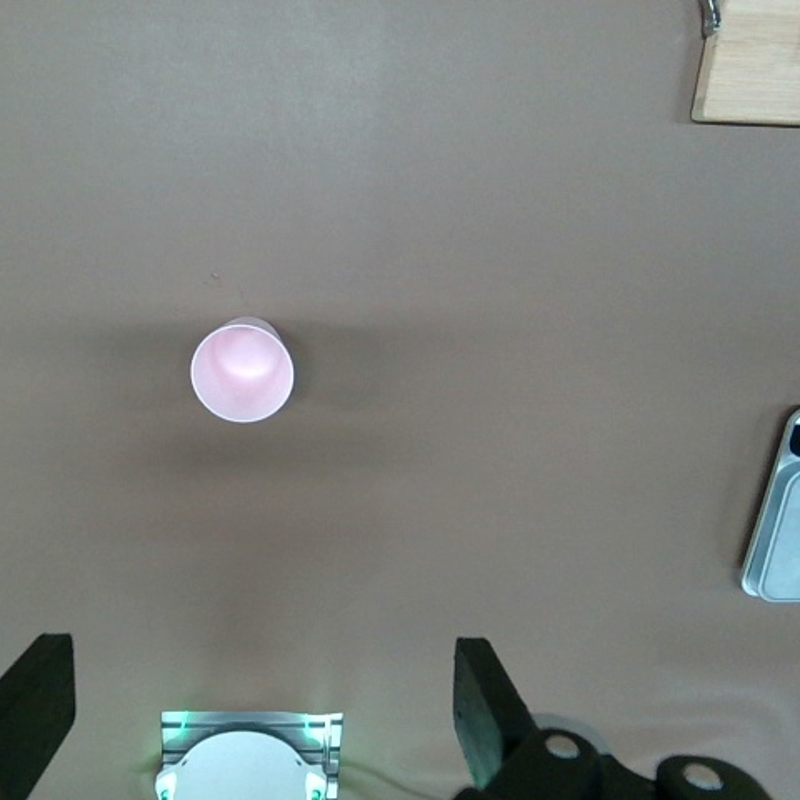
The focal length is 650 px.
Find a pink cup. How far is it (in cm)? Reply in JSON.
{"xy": [242, 365], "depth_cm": 53.8}
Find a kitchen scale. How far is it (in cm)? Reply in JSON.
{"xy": [790, 565], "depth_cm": 62.2}
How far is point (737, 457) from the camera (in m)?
0.617
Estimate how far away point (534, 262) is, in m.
0.547
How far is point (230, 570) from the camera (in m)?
0.633
